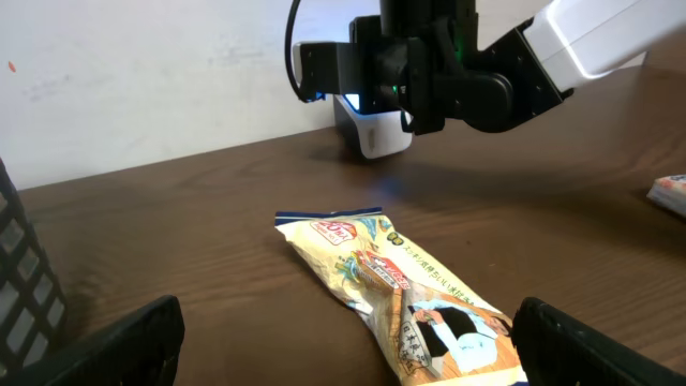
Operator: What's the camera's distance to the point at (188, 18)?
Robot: Depth: 481 mm.
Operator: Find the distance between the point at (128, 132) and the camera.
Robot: Its depth is about 523 mm.
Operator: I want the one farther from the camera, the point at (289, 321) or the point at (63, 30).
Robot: That would be the point at (63, 30).
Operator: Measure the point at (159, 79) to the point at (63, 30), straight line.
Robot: It comes to 117 mm.
